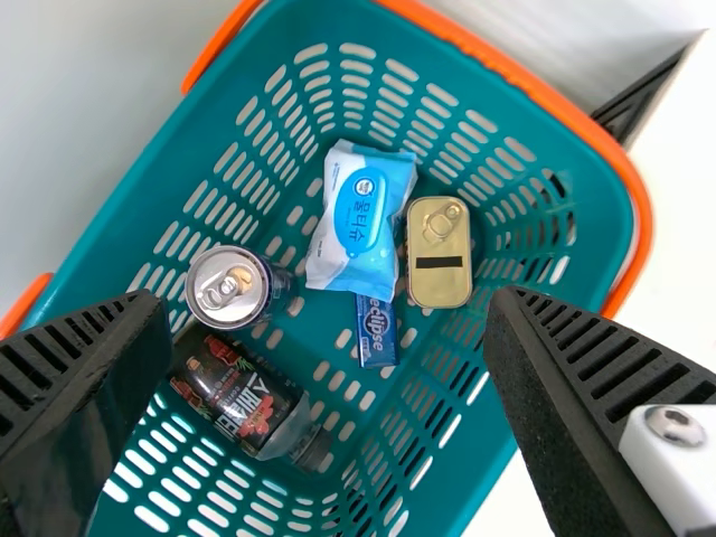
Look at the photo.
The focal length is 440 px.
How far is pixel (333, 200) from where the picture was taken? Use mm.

About 392 mm.

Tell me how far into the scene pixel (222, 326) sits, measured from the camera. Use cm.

Close to 28.1 cm.

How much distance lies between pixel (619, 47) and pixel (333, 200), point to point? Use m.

~0.282 m

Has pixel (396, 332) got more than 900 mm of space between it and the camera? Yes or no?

no

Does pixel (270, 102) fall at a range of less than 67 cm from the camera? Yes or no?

yes

